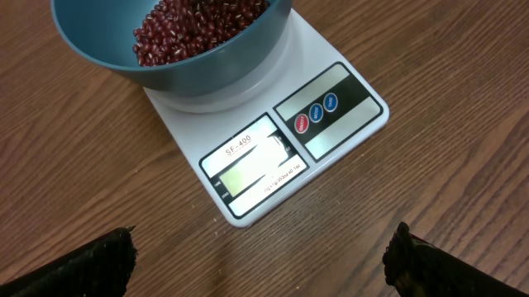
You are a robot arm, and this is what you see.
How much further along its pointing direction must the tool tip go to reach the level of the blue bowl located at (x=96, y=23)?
14.9 centimeters ahead.
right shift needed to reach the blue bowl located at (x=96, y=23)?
No.
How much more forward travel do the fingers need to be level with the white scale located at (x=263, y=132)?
12.4 centimeters.
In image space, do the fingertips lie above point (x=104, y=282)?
Yes.
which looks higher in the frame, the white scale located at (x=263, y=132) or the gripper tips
The white scale located at (x=263, y=132) is higher in the frame.
